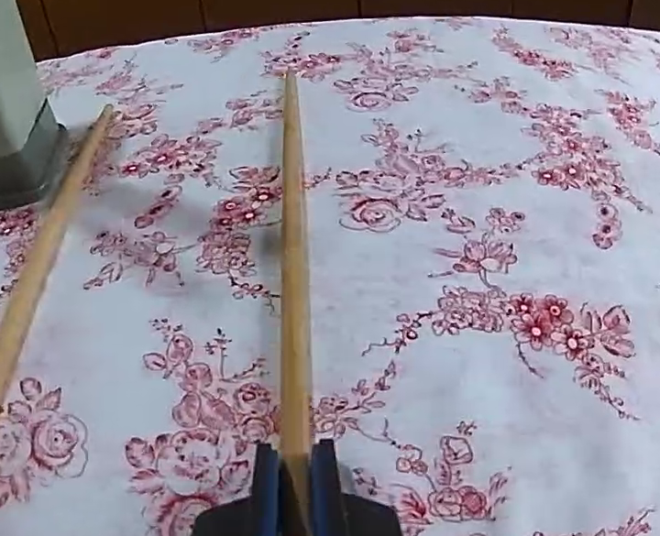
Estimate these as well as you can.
<question>Camera-to-point (582, 196) range?</question>
<answer>Roughly 0.198 m.</answer>
<question>Find a single chopstick. Give the pixel, then the depth in m.</question>
<answer>(295, 277), 0.170 m</answer>
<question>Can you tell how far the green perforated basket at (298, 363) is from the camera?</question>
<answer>Not in view.</answer>
